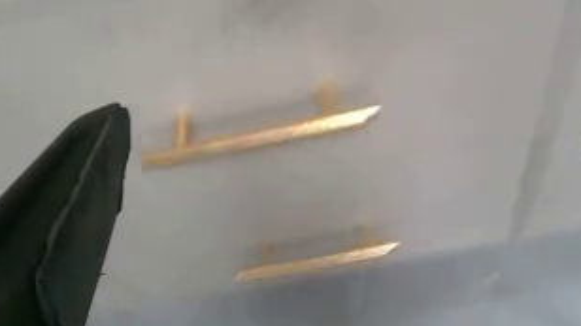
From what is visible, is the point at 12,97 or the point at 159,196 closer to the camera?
the point at 12,97

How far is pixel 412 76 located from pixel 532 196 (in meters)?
0.25

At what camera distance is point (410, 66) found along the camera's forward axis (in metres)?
0.40

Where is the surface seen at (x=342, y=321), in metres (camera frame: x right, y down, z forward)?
(0.068, 0.207, 0.813)

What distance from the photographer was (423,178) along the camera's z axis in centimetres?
52.0

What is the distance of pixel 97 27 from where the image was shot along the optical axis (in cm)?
33.8

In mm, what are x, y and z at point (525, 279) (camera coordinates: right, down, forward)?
(303, 150, 786)

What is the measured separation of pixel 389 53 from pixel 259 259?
303 millimetres

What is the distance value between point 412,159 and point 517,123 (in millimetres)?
86

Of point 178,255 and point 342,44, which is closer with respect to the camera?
point 342,44

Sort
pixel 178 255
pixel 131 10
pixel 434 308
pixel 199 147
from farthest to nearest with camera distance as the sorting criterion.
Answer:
pixel 434 308 → pixel 178 255 → pixel 199 147 → pixel 131 10

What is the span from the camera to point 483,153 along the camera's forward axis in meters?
0.50

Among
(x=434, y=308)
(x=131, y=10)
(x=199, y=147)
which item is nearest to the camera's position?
(x=131, y=10)

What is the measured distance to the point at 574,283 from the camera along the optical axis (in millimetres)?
767

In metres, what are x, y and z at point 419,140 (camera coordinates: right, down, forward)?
(0.099, -0.018, 0.470)

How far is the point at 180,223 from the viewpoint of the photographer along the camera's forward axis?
1.768 feet

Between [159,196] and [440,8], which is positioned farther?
[159,196]

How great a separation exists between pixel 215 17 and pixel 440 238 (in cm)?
38.8

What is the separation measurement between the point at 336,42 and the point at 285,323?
1.783 feet

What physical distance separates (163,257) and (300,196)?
0.519 feet

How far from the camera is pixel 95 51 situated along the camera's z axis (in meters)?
0.35

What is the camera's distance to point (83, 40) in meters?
0.34

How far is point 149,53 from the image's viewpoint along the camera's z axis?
0.36 meters
